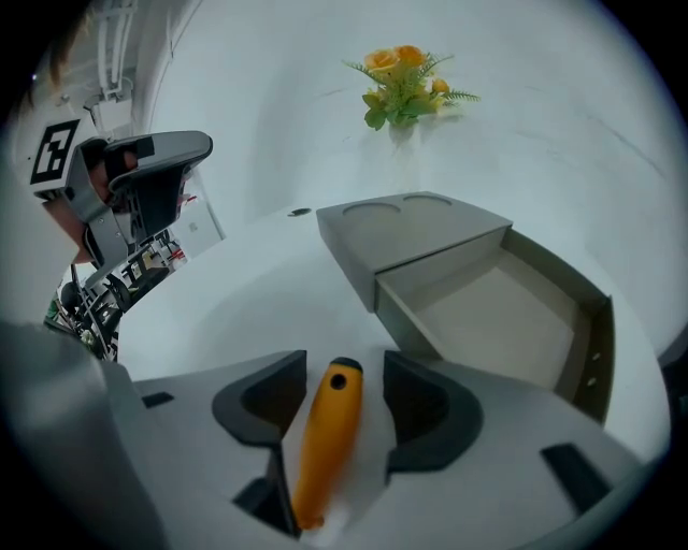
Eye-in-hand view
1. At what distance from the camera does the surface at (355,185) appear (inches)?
16.2 in.
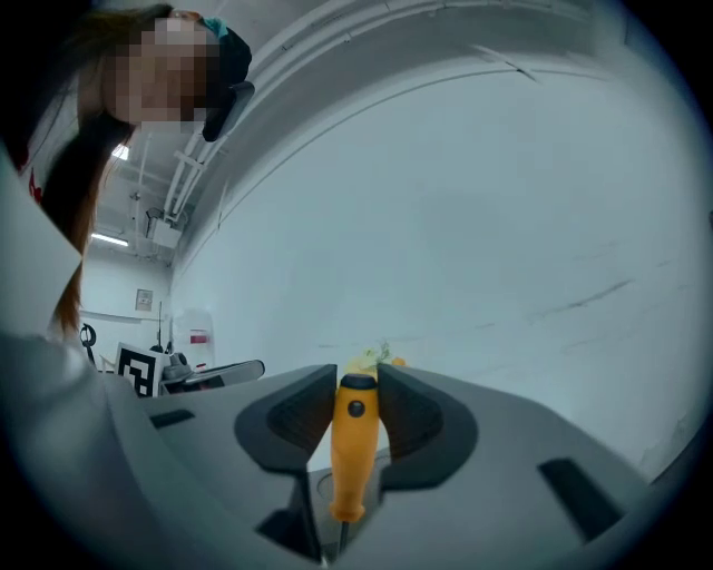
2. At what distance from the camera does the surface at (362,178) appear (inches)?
14.1 in.
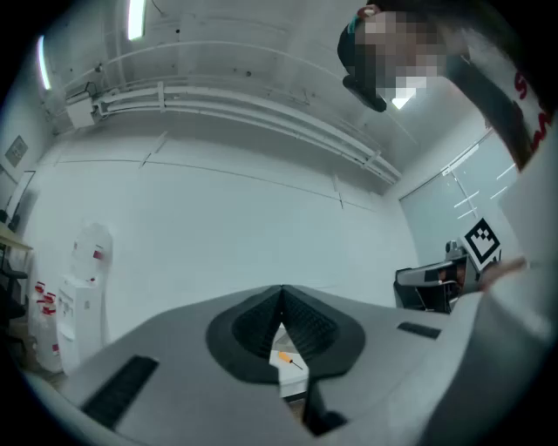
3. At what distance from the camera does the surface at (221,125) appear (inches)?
54.1 in.
